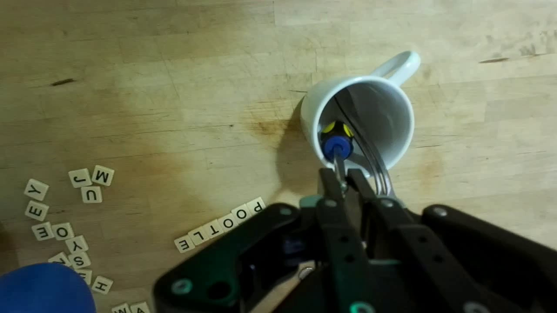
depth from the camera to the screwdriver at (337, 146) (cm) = 24
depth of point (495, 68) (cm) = 35
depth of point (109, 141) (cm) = 33
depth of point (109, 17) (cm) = 30
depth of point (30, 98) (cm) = 31
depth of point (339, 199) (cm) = 13
